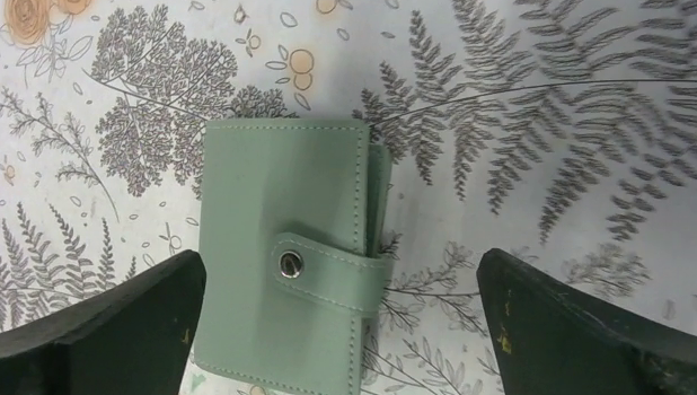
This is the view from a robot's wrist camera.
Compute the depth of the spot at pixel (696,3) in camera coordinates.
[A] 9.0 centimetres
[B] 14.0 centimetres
[B] 14.0 centimetres
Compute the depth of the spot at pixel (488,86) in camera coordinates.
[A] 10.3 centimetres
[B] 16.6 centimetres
[B] 16.6 centimetres
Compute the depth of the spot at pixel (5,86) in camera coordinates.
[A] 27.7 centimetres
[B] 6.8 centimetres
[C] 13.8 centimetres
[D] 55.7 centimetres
[A] 27.7 centimetres
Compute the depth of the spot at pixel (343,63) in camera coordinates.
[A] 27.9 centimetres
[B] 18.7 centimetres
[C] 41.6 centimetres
[B] 18.7 centimetres
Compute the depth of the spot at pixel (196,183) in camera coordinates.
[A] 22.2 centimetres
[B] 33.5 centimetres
[A] 22.2 centimetres
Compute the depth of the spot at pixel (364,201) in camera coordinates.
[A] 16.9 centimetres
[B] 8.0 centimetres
[A] 16.9 centimetres
